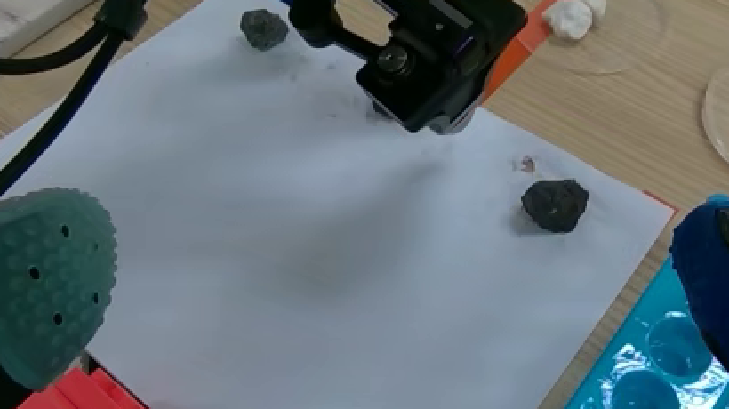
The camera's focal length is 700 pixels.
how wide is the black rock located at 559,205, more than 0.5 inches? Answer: yes
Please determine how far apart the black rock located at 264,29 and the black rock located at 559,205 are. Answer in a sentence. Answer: I get 7.6 inches.
